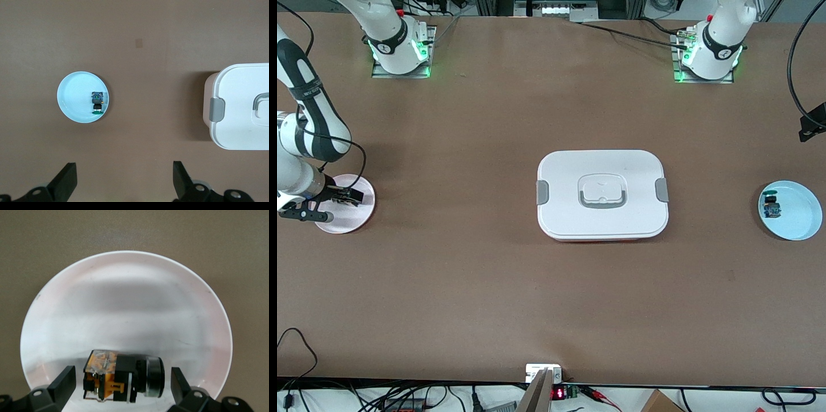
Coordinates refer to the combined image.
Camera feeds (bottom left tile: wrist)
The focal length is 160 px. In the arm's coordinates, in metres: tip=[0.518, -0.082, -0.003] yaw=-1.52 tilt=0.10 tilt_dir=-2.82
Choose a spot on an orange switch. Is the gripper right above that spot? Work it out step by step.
Orange switch: at (122, 375)
Spot straight below the gripper: (124, 370)
Error right in the picture ≈ -0.001 m
Error up in the picture ≈ 0.016 m, ignoring height (the point only appears below the landing spot because of the viewpoint)
Picture right, in the arm's axes = (cos(yaw), sin(yaw)) = (cos(-1.52), sin(-1.52)) = (0.051, -0.999)
Picture up, in the arm's axes = (-sin(yaw), cos(yaw)) = (0.999, 0.051)
Move = error right · picture right + error up · picture up = -0.001 · (0.051, -0.999) + 0.016 · (0.999, 0.051) = (0.016, 0.002) m
New position = tip + move = (0.518, -0.082) + (0.016, 0.002) = (0.534, -0.080) m
Length of the move = √(0.016² + 0.002²) = 0.016 m
Lined up (within 0.02 m)? 0.016 < 0.02, so yes
